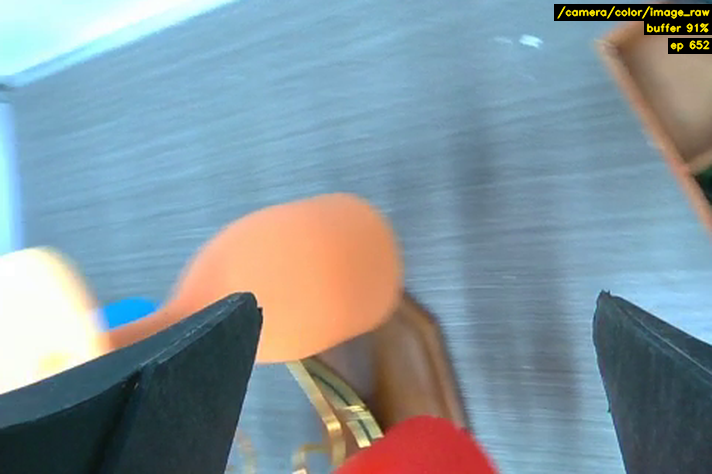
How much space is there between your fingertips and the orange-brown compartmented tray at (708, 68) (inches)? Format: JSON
{"value_in": 10.8}
